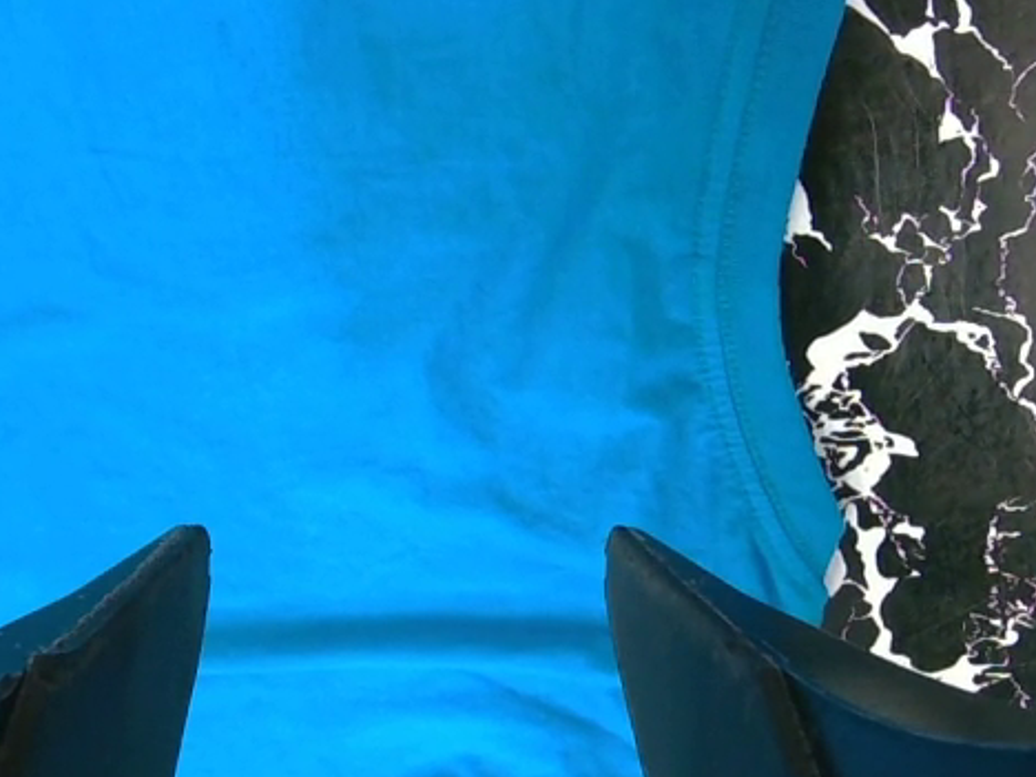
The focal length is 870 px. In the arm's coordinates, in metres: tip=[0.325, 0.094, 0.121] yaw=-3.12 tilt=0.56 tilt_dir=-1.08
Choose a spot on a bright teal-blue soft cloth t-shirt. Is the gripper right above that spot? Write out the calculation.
Bright teal-blue soft cloth t-shirt: pixel (333, 231)
Where the gripper would land: (512, 365)
Error right in the picture ≈ -0.052 m
Error up in the picture ≈ 0.036 m
Picture right, in the arm's axes = (cos(yaw), sin(yaw)) = (cos(-3.12), sin(-3.12)) = (-1.000, -0.022)
Picture up, in the arm's axes = (-sin(yaw), cos(yaw)) = (0.022, -1.000)
Move = error right * picture right + error up * picture up = -0.052 * (-1.000, -0.022) + 0.036 * (0.022, -1.000) = (0.053, -0.035) m
Target = tip + move = (0.325, 0.094) + (0.053, -0.035) = (0.378, 0.059) m
Distance to move = sqrt(0.053^2 + (-0.035)^2) = 0.064 m
Lined up (within 0.02 m)? 0.064 >= 0.02, so no
